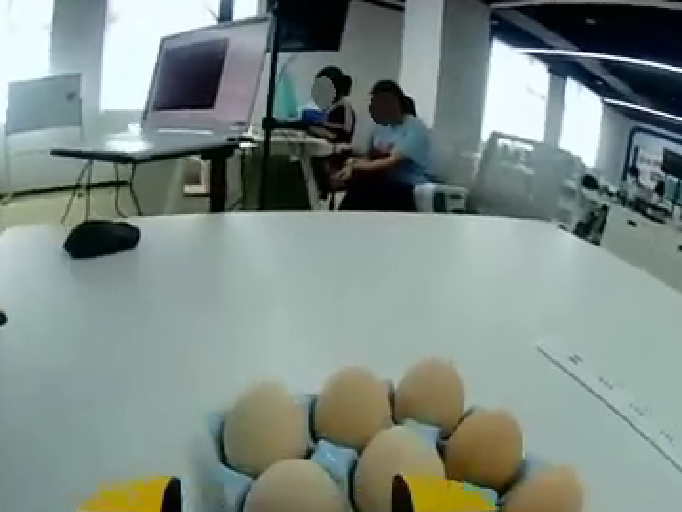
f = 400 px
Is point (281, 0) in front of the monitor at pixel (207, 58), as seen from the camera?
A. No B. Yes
A. No
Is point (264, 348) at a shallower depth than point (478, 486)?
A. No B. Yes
A. No
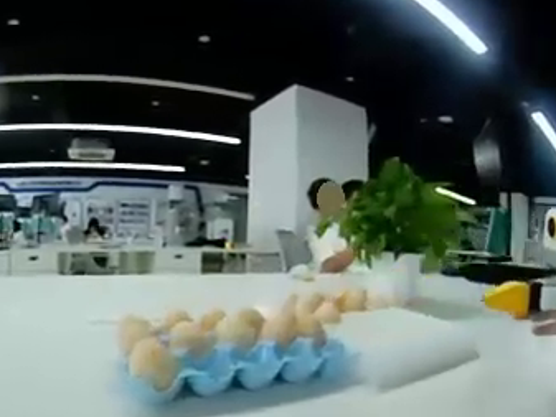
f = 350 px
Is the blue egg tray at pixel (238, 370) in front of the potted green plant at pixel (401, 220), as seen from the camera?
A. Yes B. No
A. Yes
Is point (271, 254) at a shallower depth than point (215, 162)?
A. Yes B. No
A. Yes
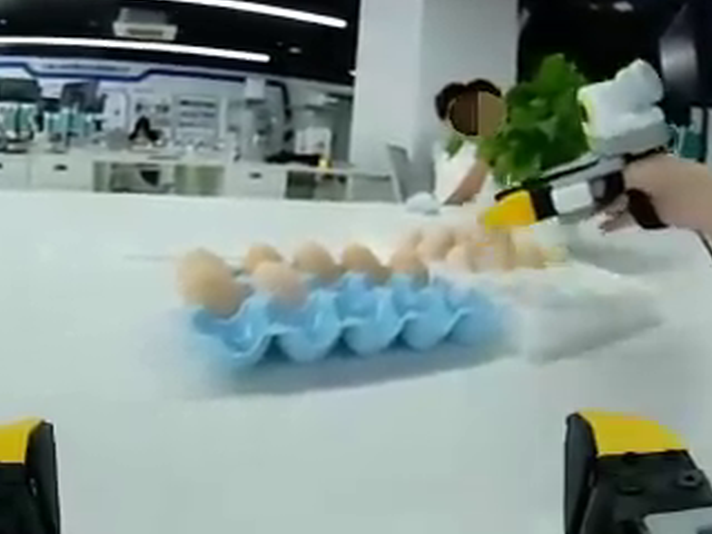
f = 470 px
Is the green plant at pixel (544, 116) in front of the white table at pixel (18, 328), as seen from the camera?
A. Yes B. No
B. No
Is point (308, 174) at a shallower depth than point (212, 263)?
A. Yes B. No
B. No
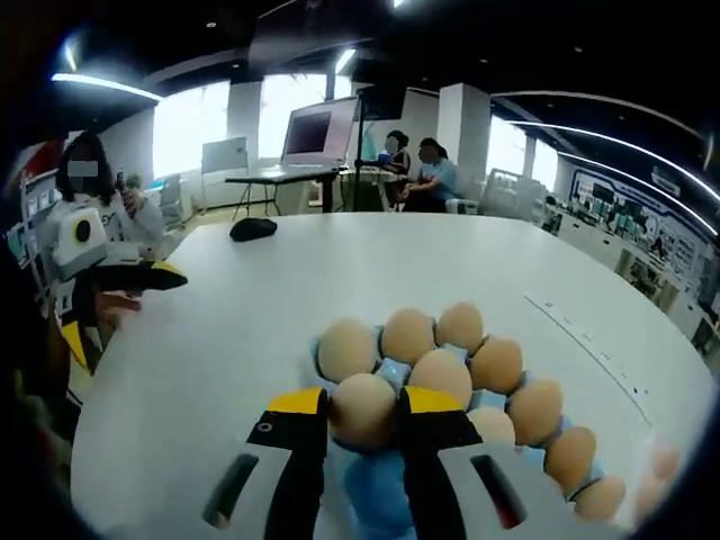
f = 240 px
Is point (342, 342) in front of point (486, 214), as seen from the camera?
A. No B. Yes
B. Yes
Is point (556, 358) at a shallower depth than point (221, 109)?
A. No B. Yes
B. Yes
